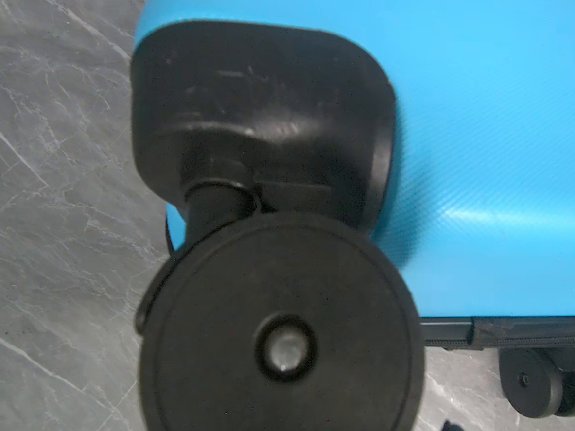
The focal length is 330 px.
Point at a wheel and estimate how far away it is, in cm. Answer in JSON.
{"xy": [530, 375], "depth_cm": 27.7}
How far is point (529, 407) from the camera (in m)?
0.278
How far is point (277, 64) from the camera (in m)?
0.084
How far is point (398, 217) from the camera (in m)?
0.095
